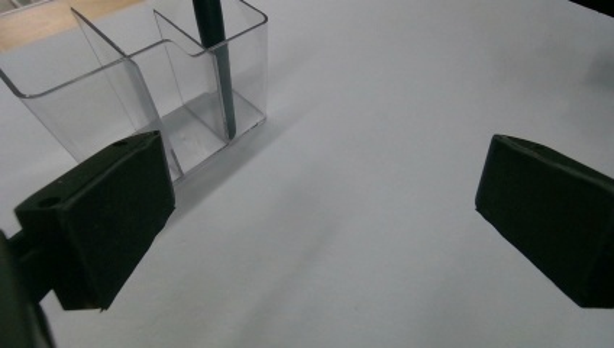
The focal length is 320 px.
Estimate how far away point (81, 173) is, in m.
0.064
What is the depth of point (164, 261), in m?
0.188
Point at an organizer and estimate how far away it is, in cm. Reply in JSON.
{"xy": [116, 79], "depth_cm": 13.6}
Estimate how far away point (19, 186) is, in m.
0.206
